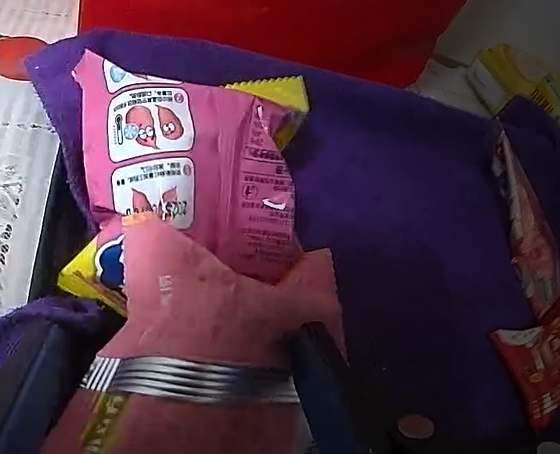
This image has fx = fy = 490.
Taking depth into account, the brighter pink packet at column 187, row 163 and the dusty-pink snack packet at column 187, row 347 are 6.0 cm apart.
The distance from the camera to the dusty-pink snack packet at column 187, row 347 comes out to 10.7 cm.
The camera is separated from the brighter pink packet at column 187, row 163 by 14.4 cm.
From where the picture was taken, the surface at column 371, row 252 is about 22.7 cm away.
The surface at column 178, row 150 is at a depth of 14.3 cm.
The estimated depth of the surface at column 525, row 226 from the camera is 25.9 cm.
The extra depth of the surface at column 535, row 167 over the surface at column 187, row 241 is 19.0 cm.
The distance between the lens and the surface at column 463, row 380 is 20.0 cm.
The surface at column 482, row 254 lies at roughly 25.7 cm from the camera.
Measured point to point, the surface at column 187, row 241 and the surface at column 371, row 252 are 12.5 cm apart.
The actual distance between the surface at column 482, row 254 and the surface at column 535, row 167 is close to 10.4 cm.
